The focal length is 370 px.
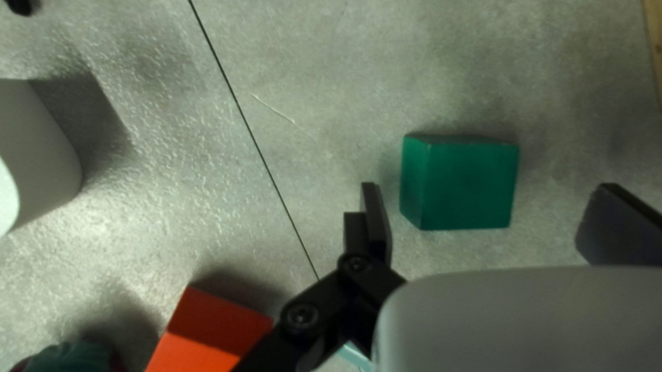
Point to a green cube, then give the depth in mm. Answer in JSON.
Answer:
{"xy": [469, 186], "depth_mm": 150}

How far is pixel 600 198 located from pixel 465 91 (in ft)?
0.228

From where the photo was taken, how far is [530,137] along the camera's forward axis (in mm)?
179

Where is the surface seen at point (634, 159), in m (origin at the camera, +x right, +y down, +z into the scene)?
(0.158, -0.014, 0.191)

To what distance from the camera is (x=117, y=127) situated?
150 millimetres

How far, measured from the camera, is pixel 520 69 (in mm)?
170

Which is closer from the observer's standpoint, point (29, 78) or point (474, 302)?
point (474, 302)

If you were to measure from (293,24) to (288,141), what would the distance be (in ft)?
0.158

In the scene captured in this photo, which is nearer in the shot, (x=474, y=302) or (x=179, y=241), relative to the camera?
(x=474, y=302)

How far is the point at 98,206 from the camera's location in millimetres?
156

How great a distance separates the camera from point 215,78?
0.498 ft

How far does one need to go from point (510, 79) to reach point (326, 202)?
4.04 inches

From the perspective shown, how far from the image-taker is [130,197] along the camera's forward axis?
157mm

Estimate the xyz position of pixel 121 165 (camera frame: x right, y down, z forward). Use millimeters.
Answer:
(-88, -9, 154)

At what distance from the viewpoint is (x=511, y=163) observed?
151 mm

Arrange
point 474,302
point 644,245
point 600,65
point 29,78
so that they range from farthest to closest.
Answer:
point 600,65 → point 29,78 → point 644,245 → point 474,302

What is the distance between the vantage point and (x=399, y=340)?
0.229ft

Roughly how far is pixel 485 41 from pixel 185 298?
6.71 inches
